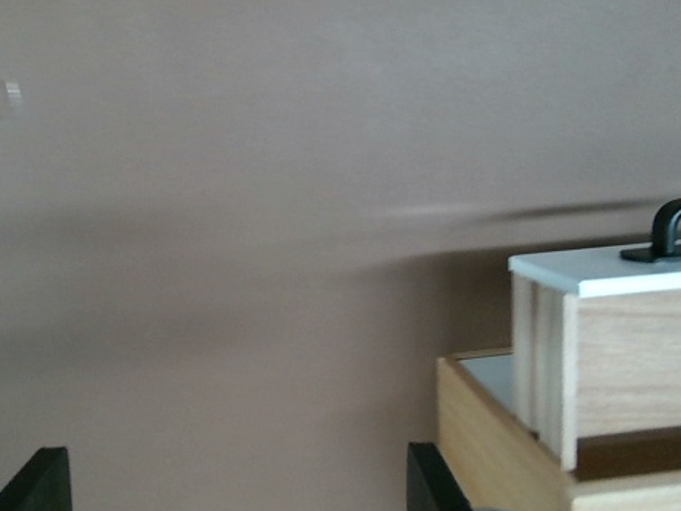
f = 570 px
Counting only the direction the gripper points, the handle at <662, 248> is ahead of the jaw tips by 18.9 centimeters.
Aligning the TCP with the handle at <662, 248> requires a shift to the right.
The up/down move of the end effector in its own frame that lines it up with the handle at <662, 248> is 4.0 centimeters up.
